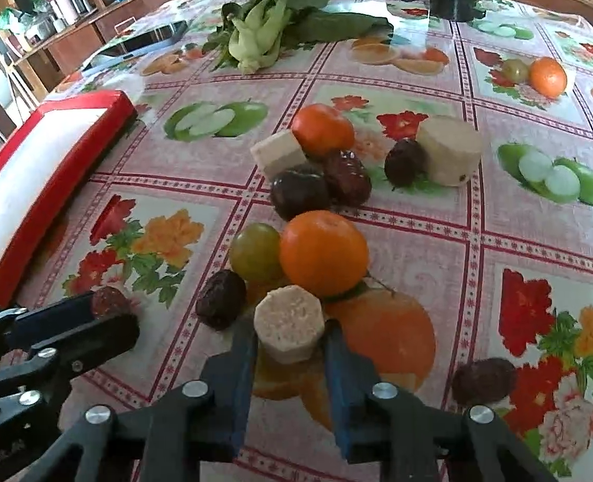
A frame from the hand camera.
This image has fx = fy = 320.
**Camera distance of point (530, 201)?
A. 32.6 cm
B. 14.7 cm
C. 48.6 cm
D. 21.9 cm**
B.

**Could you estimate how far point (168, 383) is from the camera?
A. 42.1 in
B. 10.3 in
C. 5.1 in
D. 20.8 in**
C.

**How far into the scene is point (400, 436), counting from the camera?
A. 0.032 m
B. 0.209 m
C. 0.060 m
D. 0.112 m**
C.

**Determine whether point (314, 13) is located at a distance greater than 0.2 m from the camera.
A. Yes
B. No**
A.

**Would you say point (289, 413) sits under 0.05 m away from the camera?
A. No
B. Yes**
A.

